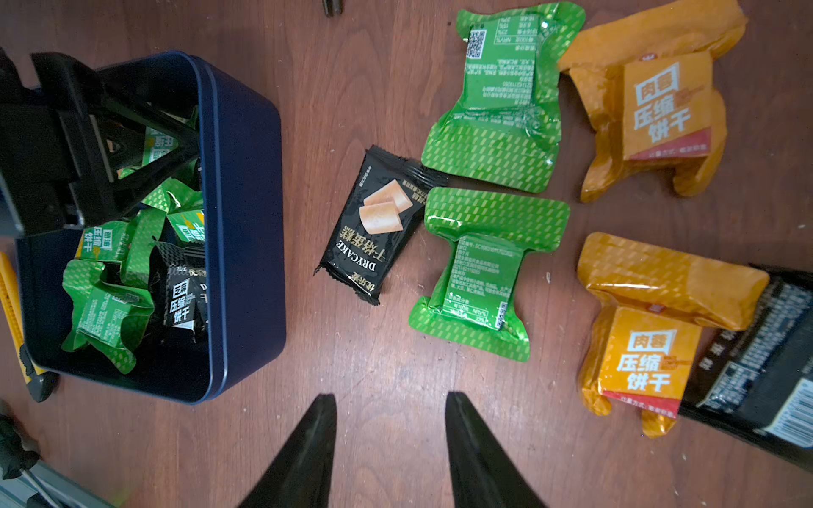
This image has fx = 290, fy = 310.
Input: In this camera frame, is the storage box located at 245,219 above or below where the gripper is pointing, i.e. should it move up or down?
a) down
b) up
Output: b)
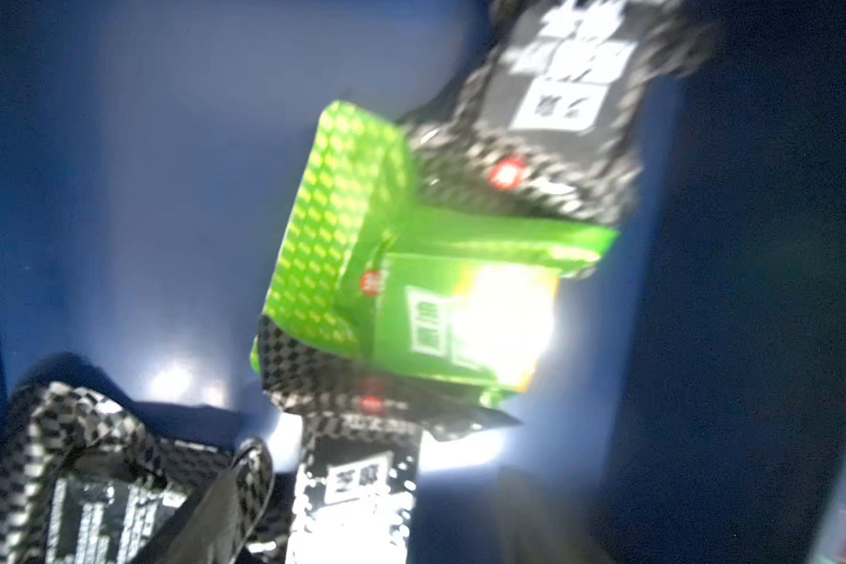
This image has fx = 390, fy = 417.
Input: In this camera frame, is the green packet located at 423,298 above or below where the gripper is pointing, i.e. should it move up or down?
a) up
b) down
Output: a)
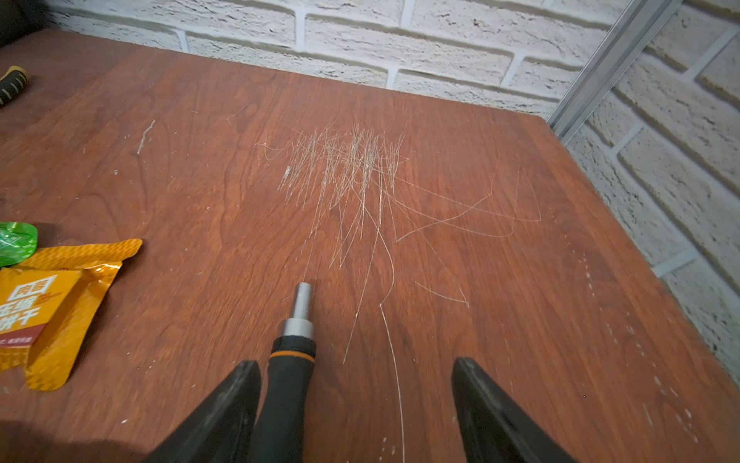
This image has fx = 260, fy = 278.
Input: In this camera frame, is the screwdriver located at 290,381 above or below where the gripper is pointing, i.e. should it move up or down?
a) up
b) down
Output: b)
